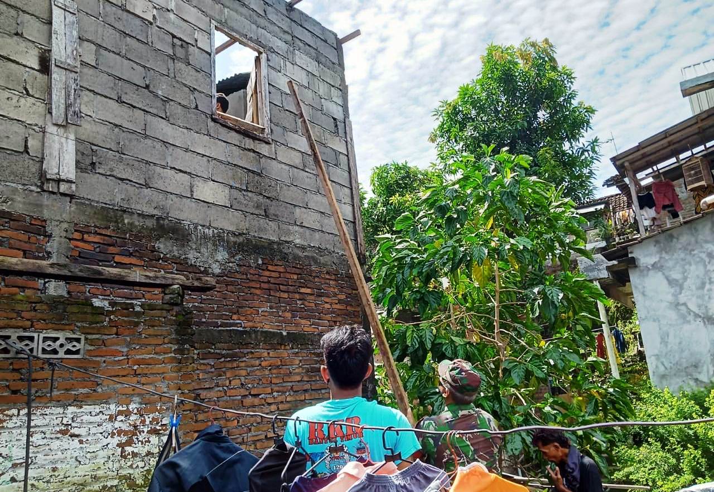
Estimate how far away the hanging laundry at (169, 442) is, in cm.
289.6
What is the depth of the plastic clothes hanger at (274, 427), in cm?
208.9
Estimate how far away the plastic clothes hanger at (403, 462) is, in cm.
206.6
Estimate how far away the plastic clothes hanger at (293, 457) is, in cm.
207.2
